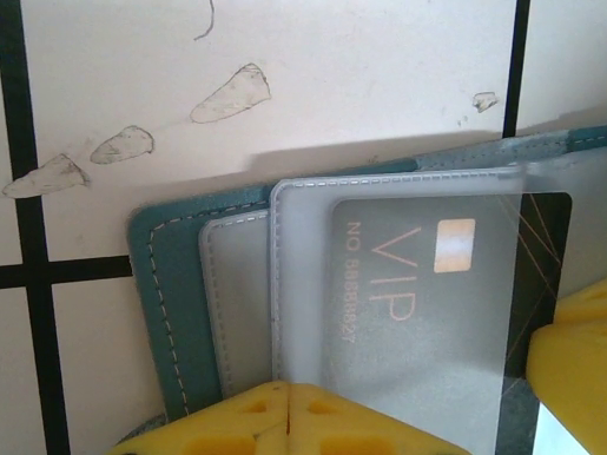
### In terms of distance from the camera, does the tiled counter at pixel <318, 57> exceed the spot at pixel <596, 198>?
No.

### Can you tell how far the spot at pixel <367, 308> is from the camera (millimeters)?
About 96 millimeters.

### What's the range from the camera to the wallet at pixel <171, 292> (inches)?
That's 3.3 inches.

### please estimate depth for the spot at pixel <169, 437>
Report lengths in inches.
Its depth is about 2.6 inches.

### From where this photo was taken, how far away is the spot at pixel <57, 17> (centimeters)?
7.0 centimeters, roughly.

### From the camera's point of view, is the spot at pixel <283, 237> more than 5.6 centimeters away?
Yes.

